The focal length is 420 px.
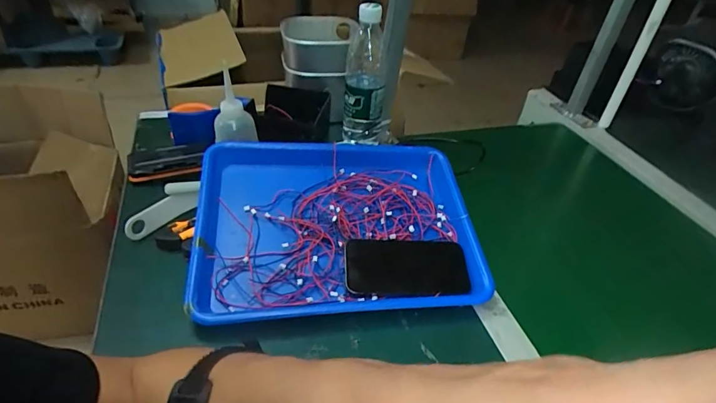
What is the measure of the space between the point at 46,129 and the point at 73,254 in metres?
0.495

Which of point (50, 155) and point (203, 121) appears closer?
point (203, 121)

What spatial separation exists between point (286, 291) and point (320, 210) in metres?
0.114

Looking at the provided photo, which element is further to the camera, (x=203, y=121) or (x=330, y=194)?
(x=203, y=121)

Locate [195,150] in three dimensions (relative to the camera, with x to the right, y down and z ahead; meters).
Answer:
(-0.249, -0.078, 0.646)

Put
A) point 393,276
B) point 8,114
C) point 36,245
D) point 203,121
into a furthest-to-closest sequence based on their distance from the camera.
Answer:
point 8,114
point 36,245
point 203,121
point 393,276

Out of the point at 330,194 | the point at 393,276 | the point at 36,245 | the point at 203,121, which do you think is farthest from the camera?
the point at 36,245

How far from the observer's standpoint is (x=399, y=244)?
0.509 metres

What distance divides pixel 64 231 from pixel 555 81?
1.124 metres

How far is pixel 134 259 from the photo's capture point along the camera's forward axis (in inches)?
19.98

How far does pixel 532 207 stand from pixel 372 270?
600 mm

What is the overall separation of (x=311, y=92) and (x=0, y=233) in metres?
0.717

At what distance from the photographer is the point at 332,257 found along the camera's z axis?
1.638 feet

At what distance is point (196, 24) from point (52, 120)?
1.688 ft

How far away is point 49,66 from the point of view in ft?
7.038

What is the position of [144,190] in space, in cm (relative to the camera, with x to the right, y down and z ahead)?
(-30.5, -1.6, 60.1)

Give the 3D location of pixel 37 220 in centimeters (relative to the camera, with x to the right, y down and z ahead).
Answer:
(-67.0, 4.0, 88.3)

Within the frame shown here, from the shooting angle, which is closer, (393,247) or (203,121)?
(393,247)

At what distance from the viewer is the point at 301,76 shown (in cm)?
70.4

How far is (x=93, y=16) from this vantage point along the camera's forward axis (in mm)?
2259

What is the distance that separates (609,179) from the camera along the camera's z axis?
0.900m

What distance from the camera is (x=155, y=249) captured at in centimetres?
51.4

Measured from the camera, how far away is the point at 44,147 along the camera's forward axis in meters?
1.203
